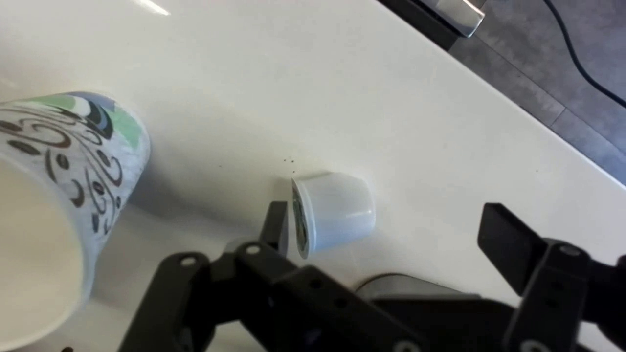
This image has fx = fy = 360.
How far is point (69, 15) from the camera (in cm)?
19.1
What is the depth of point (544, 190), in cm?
26.2
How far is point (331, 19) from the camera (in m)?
0.20
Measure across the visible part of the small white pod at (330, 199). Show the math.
True size ≈ 4.7 cm
Edge pixels: (326, 173), (339, 244)
Apparent size = √((339 - 326)² + (244 - 173)²) = 72 px
